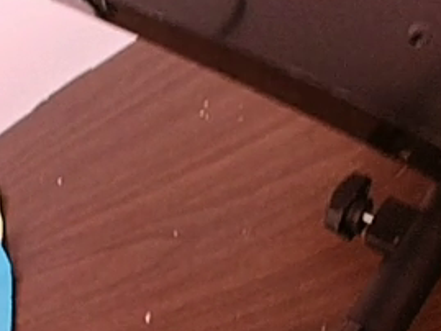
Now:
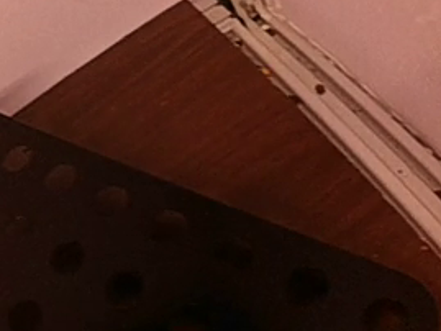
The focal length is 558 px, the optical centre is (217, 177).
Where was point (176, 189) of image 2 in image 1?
out of view
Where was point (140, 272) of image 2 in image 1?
out of view
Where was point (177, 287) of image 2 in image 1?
out of view
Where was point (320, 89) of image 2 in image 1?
out of view
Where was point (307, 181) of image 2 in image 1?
out of view
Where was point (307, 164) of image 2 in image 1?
out of view
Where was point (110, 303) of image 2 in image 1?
out of view
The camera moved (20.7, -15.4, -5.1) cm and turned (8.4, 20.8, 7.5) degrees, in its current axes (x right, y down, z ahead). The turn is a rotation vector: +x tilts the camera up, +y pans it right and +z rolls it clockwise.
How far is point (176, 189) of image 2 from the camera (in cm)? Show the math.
Same point in image 1: out of view, so can't triangulate
Estimated depth ≈ 31.7 cm
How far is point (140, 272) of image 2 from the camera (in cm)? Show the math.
Same point in image 1: out of view, so can't triangulate
Estimated depth ≈ 29.1 cm
